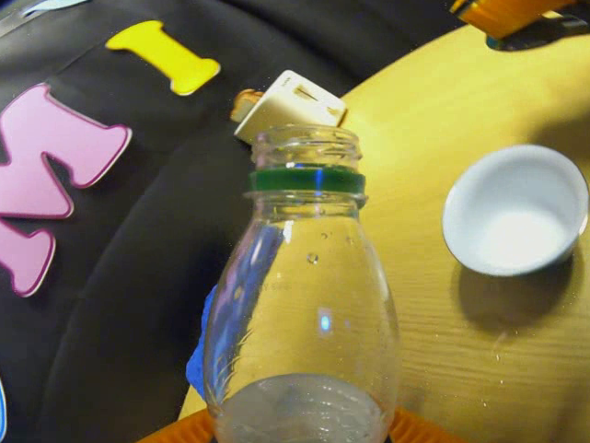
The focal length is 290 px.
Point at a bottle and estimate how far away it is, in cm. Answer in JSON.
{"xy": [302, 329], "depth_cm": 6.8}
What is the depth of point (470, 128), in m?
0.243
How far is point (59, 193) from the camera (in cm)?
35.7
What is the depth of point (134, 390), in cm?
41.8
